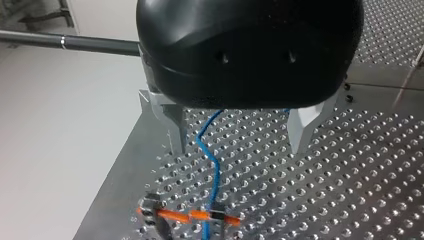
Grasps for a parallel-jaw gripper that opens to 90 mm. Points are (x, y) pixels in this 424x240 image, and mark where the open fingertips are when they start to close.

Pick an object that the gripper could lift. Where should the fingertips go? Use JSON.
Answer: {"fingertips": [[187, 147], [222, 112]]}

